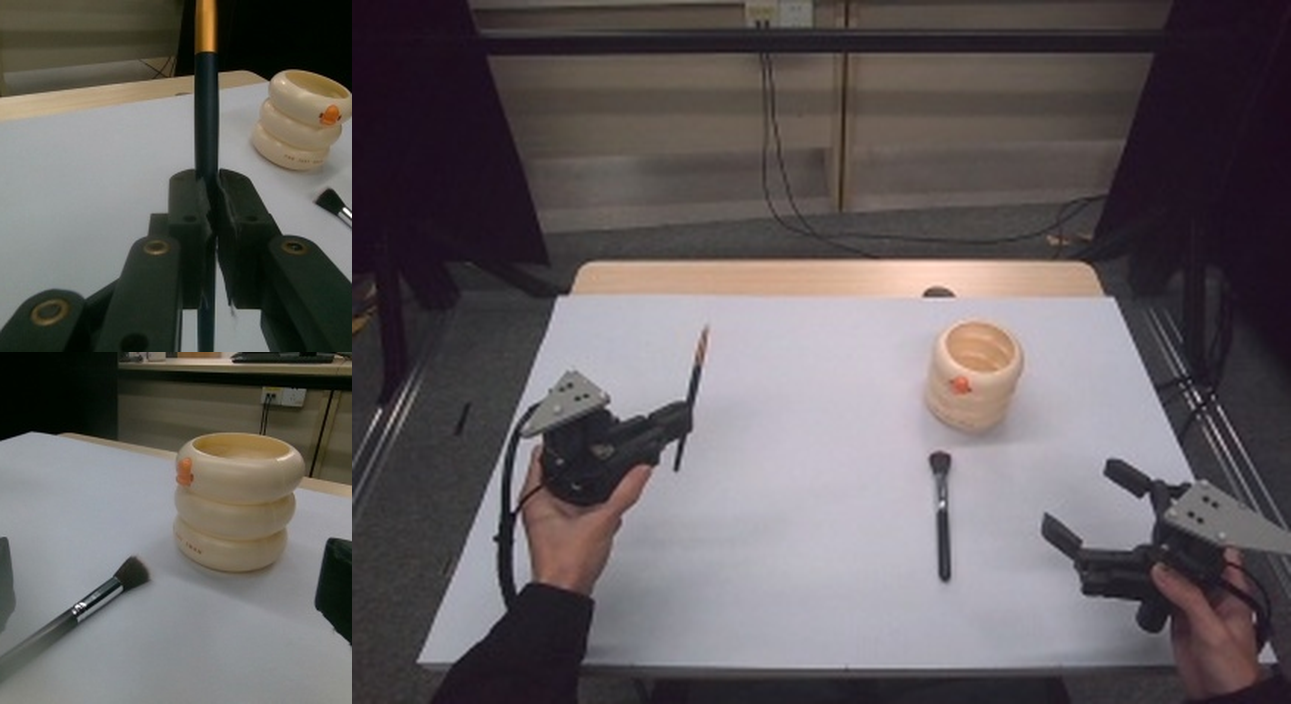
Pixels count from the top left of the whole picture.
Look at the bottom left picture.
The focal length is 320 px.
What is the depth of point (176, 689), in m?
0.184
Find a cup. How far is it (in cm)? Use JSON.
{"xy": [236, 503], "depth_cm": 24.1}
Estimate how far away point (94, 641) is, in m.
0.216
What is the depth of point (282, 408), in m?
1.366
